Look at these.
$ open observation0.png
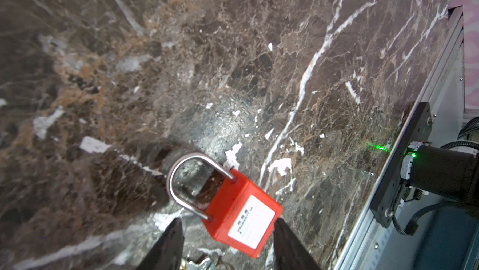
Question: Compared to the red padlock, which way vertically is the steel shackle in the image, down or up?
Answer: up

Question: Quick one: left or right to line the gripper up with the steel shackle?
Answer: left

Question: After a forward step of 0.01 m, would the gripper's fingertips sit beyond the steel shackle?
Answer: no

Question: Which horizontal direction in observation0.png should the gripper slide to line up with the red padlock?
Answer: right

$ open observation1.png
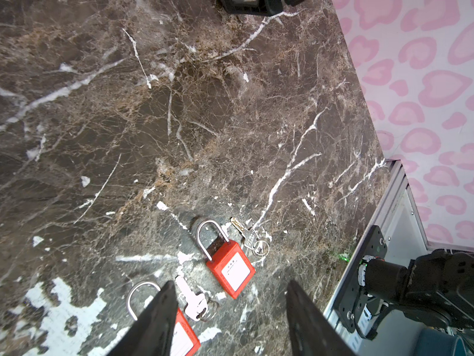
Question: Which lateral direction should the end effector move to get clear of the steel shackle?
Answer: right

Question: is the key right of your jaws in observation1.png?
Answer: no

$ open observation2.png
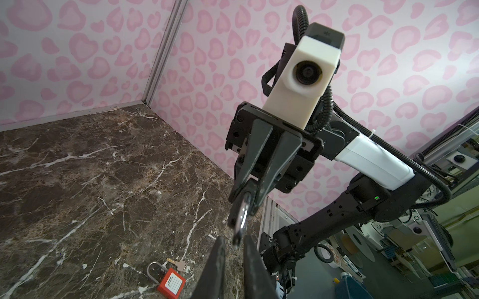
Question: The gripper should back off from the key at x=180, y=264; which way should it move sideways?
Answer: right

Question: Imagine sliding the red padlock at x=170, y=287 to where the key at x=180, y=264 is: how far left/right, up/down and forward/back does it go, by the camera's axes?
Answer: 0.003 m right, 0.008 m up and 0.058 m forward

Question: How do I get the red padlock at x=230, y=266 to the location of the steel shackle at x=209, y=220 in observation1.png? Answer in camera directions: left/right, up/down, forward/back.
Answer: 0.024 m left, 0.047 m up and 0.001 m back

